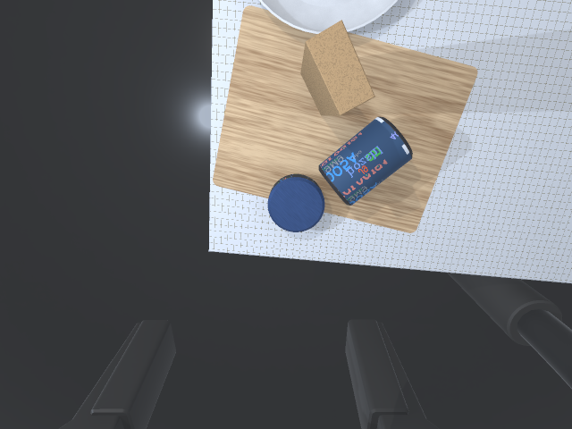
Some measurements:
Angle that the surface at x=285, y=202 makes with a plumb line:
90°
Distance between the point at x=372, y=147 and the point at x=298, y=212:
139 millimeters
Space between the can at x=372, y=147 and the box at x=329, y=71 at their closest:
42 millimeters
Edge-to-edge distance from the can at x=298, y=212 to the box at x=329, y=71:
90 millimeters
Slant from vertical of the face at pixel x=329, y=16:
67°
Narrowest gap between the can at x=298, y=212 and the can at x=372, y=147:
16 millimeters
